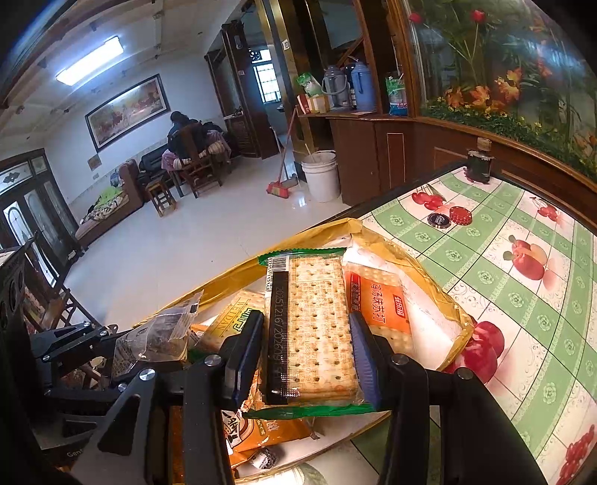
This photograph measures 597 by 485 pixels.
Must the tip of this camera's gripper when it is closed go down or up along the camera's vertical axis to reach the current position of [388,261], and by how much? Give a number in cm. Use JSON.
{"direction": "up", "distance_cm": 3.2}

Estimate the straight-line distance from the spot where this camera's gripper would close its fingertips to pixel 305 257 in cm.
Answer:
3.9

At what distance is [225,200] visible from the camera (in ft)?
8.169

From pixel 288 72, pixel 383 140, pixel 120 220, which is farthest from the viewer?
pixel 120 220

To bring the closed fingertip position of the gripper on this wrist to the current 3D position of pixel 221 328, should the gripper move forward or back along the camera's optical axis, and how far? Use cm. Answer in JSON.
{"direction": "forward", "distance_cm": 5.5}

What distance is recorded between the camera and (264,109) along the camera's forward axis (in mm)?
3077

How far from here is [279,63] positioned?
1.561 m

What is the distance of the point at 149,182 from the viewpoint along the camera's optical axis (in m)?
3.375

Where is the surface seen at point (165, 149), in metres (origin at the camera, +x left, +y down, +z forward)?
(2.672, -2.067, 3.472)

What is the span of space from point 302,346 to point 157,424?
0.241ft

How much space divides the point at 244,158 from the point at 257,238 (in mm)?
2673

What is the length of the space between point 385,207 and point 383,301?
18.9 centimetres

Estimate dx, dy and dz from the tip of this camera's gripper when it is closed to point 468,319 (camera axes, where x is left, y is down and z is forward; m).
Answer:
(-0.129, 0.013, 0.014)

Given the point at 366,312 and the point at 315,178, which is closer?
the point at 366,312

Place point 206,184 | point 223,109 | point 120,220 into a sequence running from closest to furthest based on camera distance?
point 206,184 → point 120,220 → point 223,109

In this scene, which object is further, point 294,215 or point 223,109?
point 223,109

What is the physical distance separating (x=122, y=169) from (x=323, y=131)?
377.6cm

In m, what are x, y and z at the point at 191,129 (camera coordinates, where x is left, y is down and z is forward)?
(1.421, -1.602, 2.315)

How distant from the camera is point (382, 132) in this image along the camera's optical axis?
115.3cm

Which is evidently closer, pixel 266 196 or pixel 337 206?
pixel 337 206

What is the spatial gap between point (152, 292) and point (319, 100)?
2009 millimetres

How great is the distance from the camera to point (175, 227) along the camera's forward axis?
2295 millimetres

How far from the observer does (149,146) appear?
3.467m

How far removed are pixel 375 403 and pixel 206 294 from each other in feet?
0.694

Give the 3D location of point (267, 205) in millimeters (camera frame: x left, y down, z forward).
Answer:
(353, -485, 2125)

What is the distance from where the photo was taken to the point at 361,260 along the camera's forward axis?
262mm

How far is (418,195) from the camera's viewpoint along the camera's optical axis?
34.2 cm
